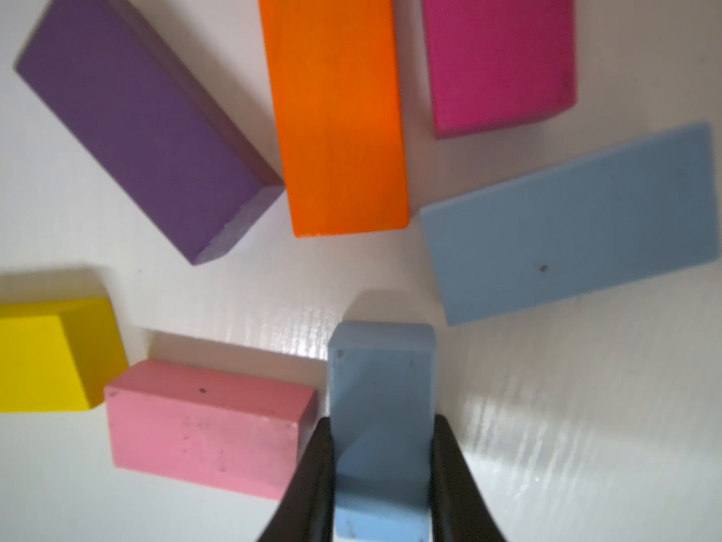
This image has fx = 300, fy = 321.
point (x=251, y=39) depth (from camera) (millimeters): 77
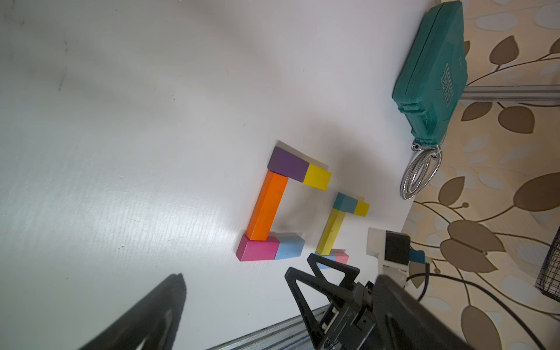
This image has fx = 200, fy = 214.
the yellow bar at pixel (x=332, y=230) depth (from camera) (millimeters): 376
